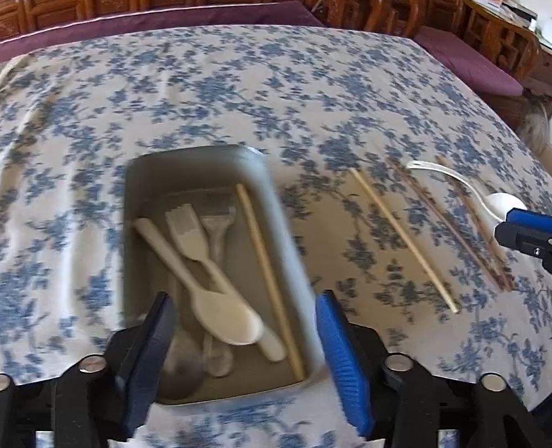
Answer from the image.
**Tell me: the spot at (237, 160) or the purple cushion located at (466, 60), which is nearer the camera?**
the spot at (237, 160)

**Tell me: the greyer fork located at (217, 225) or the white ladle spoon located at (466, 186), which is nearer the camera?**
the greyer fork

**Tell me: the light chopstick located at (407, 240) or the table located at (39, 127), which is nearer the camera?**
the light chopstick

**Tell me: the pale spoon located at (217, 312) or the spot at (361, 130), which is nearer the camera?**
the pale spoon located at (217, 312)

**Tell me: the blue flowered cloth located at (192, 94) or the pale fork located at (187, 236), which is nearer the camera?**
the pale fork

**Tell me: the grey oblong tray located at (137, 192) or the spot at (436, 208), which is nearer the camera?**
the grey oblong tray located at (137, 192)

